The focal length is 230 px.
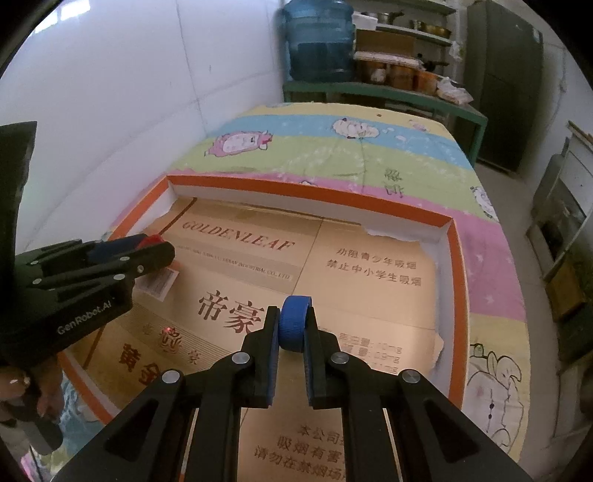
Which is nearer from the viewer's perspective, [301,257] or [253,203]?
[301,257]

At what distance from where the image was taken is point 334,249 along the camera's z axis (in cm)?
17.8

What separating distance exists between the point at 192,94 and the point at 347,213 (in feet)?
1.306

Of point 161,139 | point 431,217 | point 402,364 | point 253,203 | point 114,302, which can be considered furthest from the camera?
point 161,139

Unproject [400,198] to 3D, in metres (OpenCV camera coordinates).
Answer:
(0.115, -0.059, 0.219)

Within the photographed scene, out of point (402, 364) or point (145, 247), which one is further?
point (145, 247)

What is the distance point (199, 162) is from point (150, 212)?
0.442 feet

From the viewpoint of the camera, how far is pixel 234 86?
451 mm

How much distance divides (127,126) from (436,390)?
416 mm

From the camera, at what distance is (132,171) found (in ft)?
0.893

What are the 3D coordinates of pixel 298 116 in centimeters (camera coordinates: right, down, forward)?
(1.2, -28.3, 41.3)

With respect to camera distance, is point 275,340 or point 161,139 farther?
point 161,139

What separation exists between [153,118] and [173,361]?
36.3 centimetres

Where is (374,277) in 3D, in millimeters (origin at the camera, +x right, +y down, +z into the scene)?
(59, 17, 158)

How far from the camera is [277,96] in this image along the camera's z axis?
69.2cm

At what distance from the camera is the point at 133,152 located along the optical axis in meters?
0.263

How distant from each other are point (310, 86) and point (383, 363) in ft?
2.932

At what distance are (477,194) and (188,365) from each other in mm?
363

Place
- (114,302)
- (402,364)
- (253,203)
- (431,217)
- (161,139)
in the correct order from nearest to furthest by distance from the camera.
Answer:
(114,302) → (402,364) → (431,217) → (253,203) → (161,139)

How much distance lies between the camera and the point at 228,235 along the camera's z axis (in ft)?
0.646

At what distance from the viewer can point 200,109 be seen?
1.227ft

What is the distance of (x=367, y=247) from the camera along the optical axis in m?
0.176

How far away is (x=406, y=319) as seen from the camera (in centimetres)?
13.4
